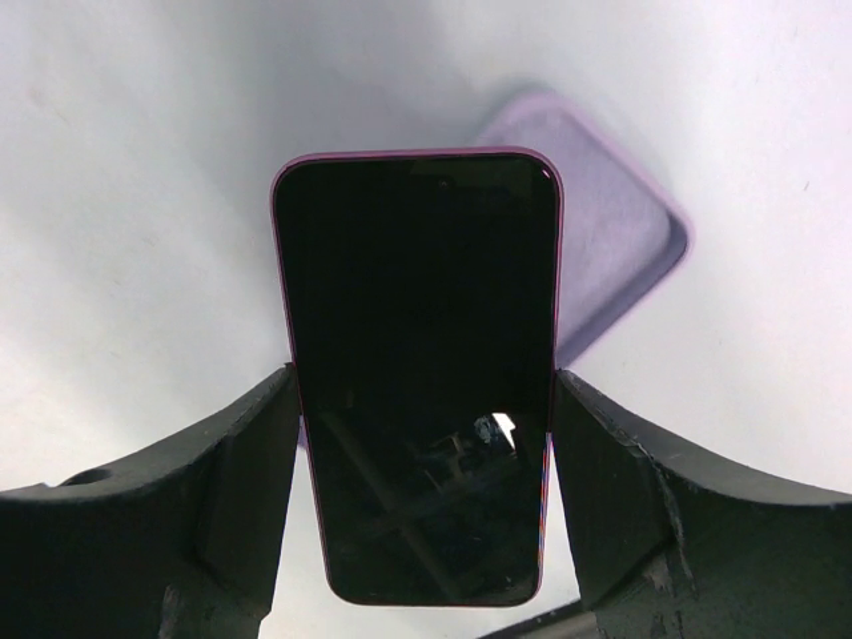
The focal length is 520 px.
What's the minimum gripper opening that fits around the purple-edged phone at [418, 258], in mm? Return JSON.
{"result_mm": 68}

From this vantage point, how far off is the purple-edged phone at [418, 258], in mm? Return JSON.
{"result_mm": 127}

